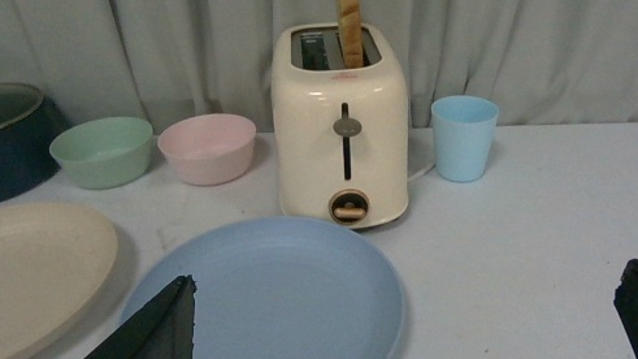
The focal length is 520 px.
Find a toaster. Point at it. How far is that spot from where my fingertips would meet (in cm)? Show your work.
Where the fingertips would meet: pixel (384, 279), depth ≈ 10.0 cm
Toaster: pixel (341, 120), depth ≈ 45.6 cm
Forward = object depth − fingertip depth = 45.6 − 10.0 = 35.6 cm
Right of the fingertips ≈ -1.0 cm
Down from the fingertips ≈ -6.0 cm
Total distance = √(forward² + right² + down²) = √(35.6² + (-1.0)² + (-6.0)²) = 36.1 cm
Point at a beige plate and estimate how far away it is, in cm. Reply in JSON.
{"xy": [14, 272], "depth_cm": 48.6}
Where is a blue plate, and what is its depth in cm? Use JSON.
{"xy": [300, 306], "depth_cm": 44.2}
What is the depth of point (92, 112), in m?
0.698
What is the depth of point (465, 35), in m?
0.638
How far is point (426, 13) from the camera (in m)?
0.629
